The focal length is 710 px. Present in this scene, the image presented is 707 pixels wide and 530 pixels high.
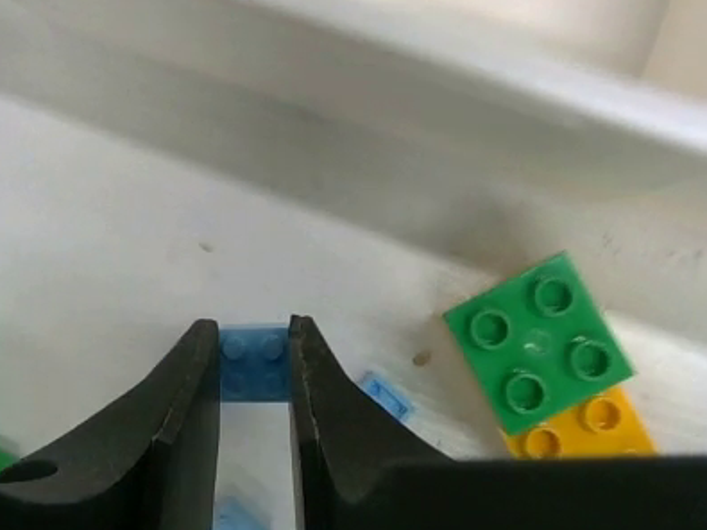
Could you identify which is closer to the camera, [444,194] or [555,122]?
[555,122]

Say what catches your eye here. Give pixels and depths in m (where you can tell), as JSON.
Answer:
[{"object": "tray wall", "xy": [244, 43]}, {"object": "green-on-yellow brick", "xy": [541, 355], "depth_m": 0.163}, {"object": "small blue brick", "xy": [255, 366], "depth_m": 0.142}]

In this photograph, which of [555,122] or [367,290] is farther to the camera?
[367,290]

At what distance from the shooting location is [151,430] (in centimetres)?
8.6

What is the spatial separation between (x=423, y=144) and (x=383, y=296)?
0.044m

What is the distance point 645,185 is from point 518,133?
3.1 cm

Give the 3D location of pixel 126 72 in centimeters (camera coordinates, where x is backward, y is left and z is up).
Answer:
(-21.2, 7.1, 6.0)

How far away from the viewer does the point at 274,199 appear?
208 mm

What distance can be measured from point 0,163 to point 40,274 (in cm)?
3.8

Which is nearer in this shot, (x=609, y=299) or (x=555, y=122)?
(x=555, y=122)

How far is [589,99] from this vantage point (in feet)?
0.365

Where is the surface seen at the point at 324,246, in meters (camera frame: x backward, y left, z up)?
(-0.206, 0.009, 0.006)

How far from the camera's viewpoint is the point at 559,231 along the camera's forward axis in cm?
20.4

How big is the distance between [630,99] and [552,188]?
89mm

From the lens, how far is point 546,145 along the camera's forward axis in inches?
5.84

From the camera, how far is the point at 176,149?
21.0 centimetres

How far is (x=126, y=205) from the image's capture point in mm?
210

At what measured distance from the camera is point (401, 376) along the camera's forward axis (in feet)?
0.666
